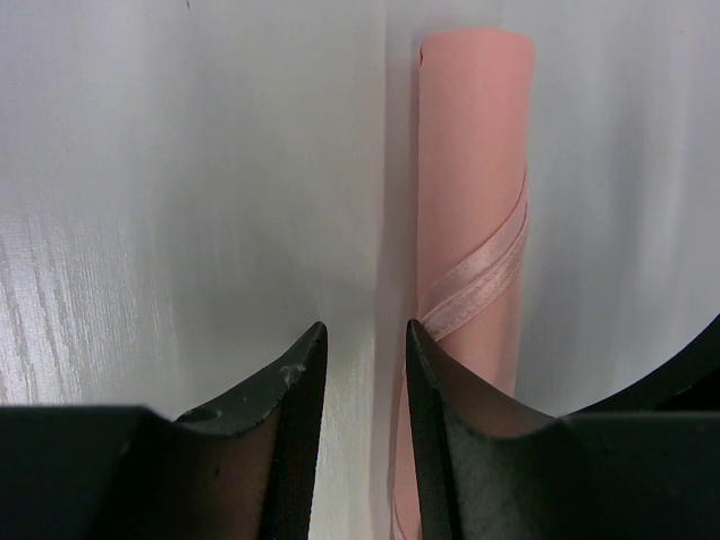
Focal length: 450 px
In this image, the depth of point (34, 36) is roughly one hundred ten millimetres.
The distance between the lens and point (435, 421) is seventy-eight millimetres.
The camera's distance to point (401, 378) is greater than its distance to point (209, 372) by thirty-one millimetres.
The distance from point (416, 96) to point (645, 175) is one hundred thirty-three millimetres.
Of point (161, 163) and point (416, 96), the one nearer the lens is point (161, 163).
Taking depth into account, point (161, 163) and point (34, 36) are forty millimetres apart.
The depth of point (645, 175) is two hundred thirteen millimetres.
